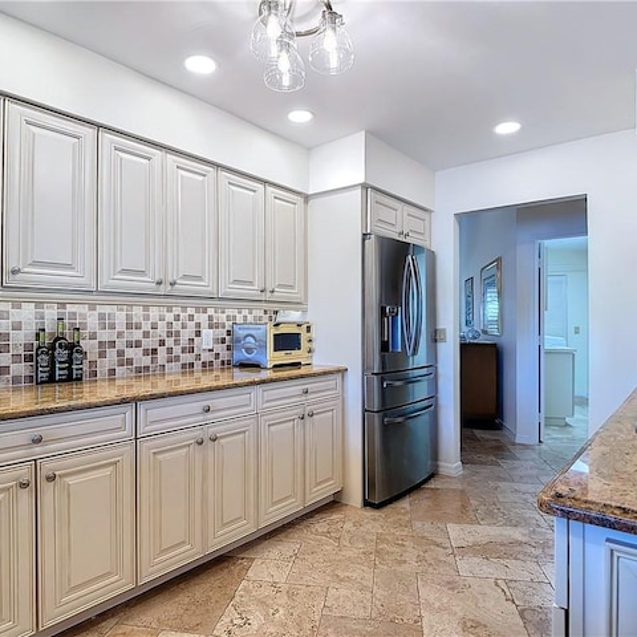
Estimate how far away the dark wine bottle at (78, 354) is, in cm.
221.1
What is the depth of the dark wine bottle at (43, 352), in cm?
210.2
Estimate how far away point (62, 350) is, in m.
2.150
